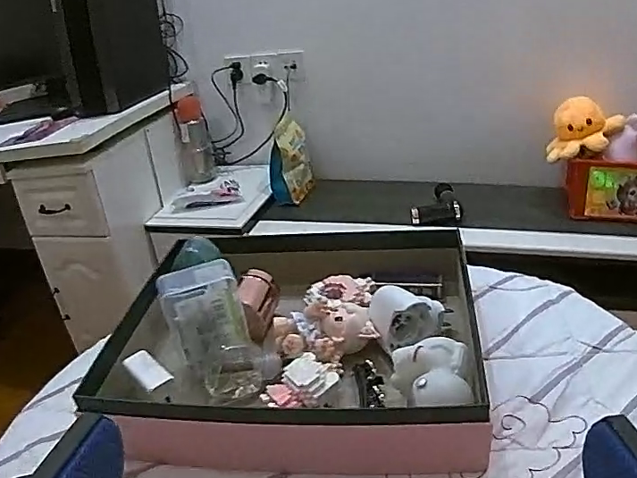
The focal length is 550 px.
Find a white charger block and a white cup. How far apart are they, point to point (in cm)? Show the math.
White charger block: at (148, 369), depth ≈ 38.5 cm
White cup: at (406, 318), depth ≈ 42.9 cm
Offset in the image plane ≈ 19.6 cm
Depth offset = 42.9 - 38.5 = 4.4 cm
Total distance = √(offset in the image plane² + depth offset²) = √(19.6² + 4.4²) = 20.1 cm
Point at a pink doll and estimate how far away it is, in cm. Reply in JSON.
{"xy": [334, 327], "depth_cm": 42.5}
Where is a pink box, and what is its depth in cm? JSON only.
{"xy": [307, 443], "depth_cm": 32.9}
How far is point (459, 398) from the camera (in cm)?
33.4
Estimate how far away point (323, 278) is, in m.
0.53
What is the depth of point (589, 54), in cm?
127.2
